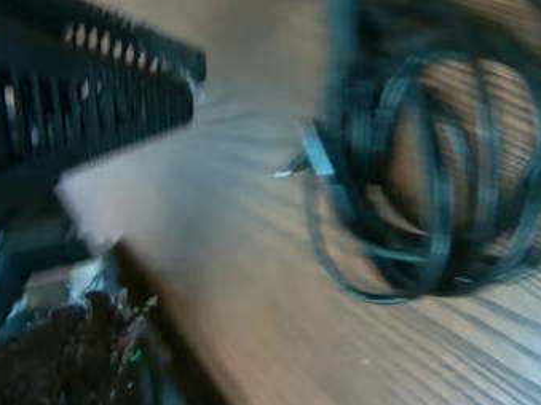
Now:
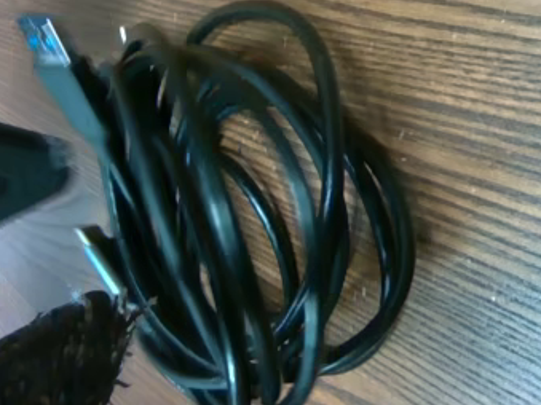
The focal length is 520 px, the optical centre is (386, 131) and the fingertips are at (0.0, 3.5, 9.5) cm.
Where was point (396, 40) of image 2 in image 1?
out of view
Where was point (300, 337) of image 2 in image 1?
[514, 237]
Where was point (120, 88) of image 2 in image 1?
[386, 19]
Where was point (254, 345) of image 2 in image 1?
[479, 231]
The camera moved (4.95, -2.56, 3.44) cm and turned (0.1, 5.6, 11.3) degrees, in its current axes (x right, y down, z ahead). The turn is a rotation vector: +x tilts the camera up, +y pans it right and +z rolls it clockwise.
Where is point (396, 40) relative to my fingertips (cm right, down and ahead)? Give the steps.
In image 1: out of view, so can't triangulate
Depth by eye ≈ 13.0 cm
Right of the camera = (x - centre x) * depth / focal length = (396 - 386) * 13.0 / 520 = 0.2 cm
Down from the camera = (y - centre y) * depth / focal length = (40 - 131) * 13.0 / 520 = -2.3 cm
From the fingertips = (right, down, depth) - fingertips = (0.2, -2.3, 13.0) - (0.0, 3.5, 9.5) = (0.2, -5.8, 3.5) cm
Would closing now pinch that exact spot? no
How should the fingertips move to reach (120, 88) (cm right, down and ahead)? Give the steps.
In image 1: (386, 19)
Lens distortion: small
Corrected for the turn = (386, 19) rotated by (-0.1, -5.6, -11.3) degrees = (313, 26)
Disparity in x = 313 - 120 = 193 px
Pixels from centre = 313 - 386 = -73 px
Depth = (focal length * move right - pixels from centre * move ahead) / disparity = (520 * 4.95 - (-73) * 3.44) / 193 = (2574 - (-251.12)) / 193 = 2825.12 / 193 = 14.6 cm
Right of the camera = (x - centre x) * depth / focal length = (120 - 386) * 14.6 / 520 = -7.5 cm
Down from the camera = (y - centre y) * depth / focal length = (88 - 131) * 14.6 / 520 = -1.2 cm
From the fingertips = (right, down, depth) - fingertips = (-7.5, -1.2, 14.6) - (0.0, 3.5, 9.5) = (-7.5, -4.7, 5.1) cm
Would closing now pinch that exact spot? no
